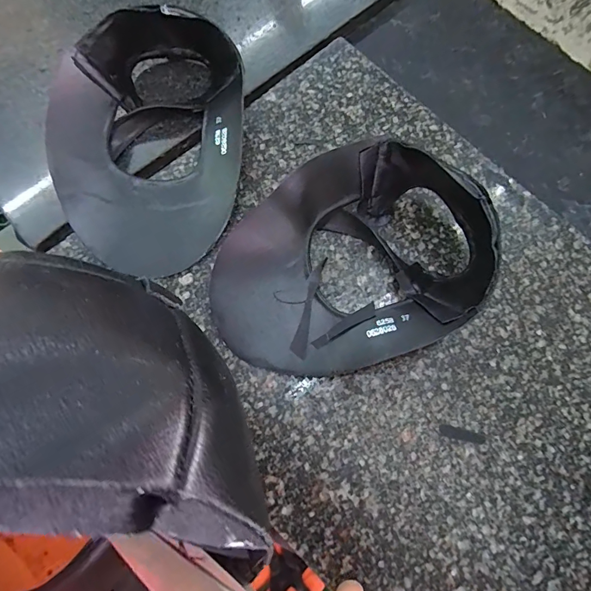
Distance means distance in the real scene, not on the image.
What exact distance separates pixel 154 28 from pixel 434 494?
0.440 metres

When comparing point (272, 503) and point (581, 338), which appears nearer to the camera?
point (272, 503)

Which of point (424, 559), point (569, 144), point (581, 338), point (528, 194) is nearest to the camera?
point (424, 559)

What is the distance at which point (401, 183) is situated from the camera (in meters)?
0.333

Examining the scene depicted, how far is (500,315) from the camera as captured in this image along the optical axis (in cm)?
32.7

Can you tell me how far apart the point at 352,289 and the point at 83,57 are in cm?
29.7

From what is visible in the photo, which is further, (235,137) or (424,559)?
(235,137)

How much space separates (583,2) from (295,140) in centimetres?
32.6

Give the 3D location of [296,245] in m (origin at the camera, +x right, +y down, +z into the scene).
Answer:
(0.001, -0.039, 0.308)

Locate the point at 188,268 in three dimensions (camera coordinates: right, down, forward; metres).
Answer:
(-0.089, -0.023, 0.328)

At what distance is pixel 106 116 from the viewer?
0.346 m

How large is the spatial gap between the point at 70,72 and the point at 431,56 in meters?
0.355

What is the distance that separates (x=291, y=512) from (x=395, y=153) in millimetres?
279

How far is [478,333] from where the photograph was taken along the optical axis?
0.321 m

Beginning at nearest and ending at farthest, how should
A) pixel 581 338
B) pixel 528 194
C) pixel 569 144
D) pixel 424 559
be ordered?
pixel 424 559, pixel 581 338, pixel 528 194, pixel 569 144

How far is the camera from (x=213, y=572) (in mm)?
129

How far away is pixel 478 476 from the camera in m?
0.290

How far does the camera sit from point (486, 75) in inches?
16.64

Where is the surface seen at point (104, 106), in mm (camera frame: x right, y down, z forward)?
(-166, -164, 344)

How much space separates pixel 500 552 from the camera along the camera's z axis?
0.277m

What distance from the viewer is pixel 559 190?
0.385 metres

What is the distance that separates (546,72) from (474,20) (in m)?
0.098
